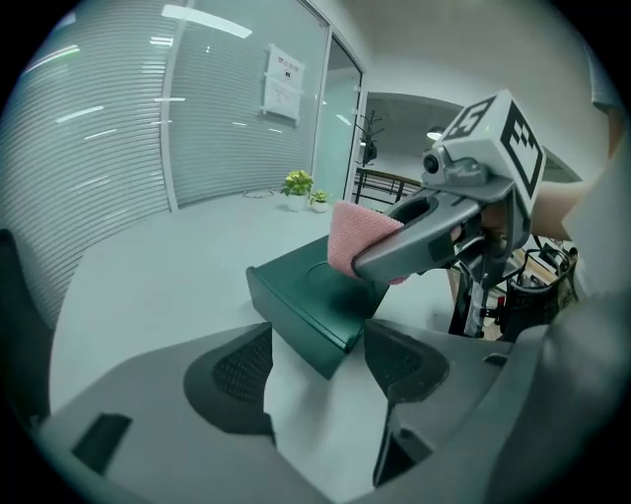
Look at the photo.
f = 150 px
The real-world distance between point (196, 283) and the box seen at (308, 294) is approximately 8.3 inches.
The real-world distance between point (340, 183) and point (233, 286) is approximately 79.5 inches.
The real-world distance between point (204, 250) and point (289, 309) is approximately 11.5 inches.
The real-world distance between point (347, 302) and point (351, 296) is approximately 0.4 inches.
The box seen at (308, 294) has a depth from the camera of 5.8 inches.
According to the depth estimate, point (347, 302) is 5.7 inches from the camera.
